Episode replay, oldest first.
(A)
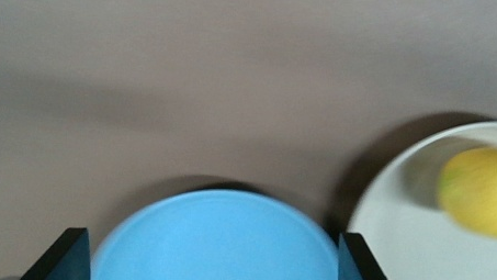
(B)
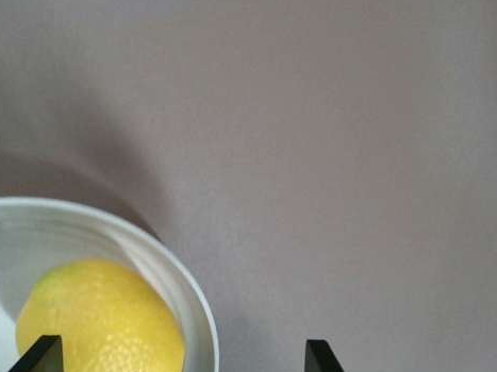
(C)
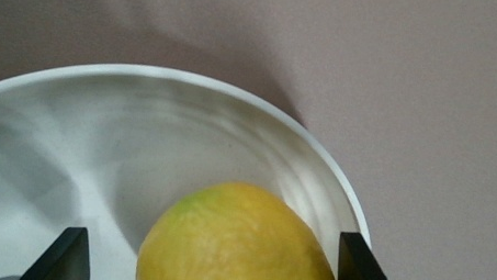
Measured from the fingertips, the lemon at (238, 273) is 4.4 centimeters away.
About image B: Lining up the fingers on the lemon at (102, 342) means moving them 3.0 centimeters to the left and 1.1 centimeters up.
